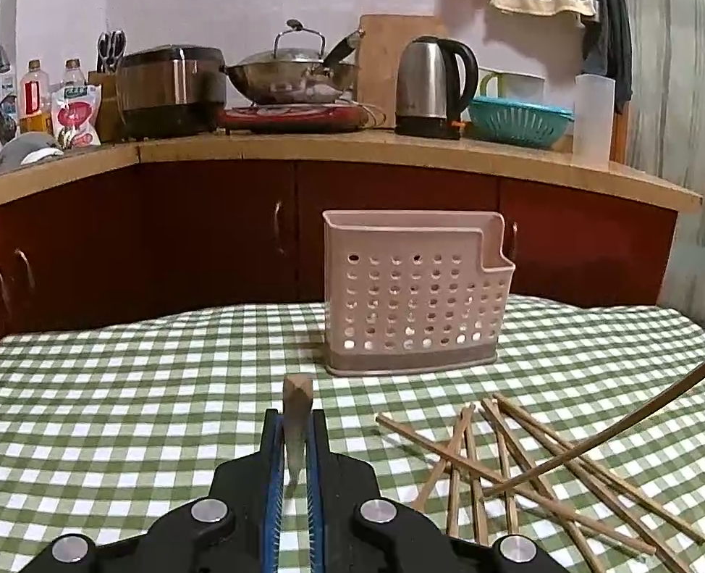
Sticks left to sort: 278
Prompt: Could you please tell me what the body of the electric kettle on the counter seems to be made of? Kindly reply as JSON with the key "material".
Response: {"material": "metal"}

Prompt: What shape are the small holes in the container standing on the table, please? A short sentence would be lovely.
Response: The small holes are round.

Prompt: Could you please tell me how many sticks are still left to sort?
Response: 278 sticks

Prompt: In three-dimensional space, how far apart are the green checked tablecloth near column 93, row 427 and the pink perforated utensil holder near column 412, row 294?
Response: 0.304 m

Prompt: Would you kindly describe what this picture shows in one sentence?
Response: A black gripper holds a slim wooden item over a table with a green and white checked cloth, where a pink perforated holder and a pile of chopstick-like sticks and other utensils sit in front of a kitchen counter with cookware on it.

